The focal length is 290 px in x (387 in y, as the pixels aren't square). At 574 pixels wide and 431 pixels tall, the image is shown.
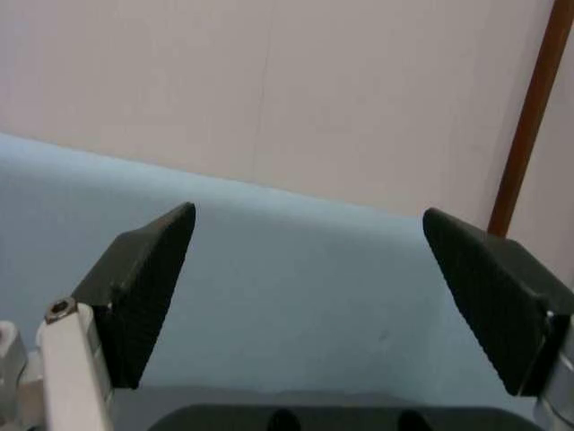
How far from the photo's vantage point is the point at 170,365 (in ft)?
2.357

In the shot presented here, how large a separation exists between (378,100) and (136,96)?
58.4 centimetres

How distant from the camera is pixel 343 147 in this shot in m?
0.756

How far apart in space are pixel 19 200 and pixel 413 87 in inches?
37.17

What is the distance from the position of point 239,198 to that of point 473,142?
67.4 cm

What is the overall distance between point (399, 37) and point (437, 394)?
2.387 feet

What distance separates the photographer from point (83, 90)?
0.624 metres

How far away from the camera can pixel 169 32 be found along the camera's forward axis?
63.6 centimetres

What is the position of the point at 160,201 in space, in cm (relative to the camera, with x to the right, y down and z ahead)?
(-28.4, -2.7, 66.2)

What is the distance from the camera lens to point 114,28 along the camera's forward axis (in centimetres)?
61.5

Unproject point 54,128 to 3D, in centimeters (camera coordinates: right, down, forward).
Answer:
(-50.5, -14.5, 62.7)

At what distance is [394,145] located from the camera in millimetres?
781

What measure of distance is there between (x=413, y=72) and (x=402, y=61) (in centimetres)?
4.0

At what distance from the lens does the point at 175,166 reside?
68.7 centimetres

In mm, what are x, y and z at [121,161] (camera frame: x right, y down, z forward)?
(-366, -94, 644)

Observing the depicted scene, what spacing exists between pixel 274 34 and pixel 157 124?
314 millimetres

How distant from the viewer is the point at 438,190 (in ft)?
2.716

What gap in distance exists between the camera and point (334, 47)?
70.8 cm
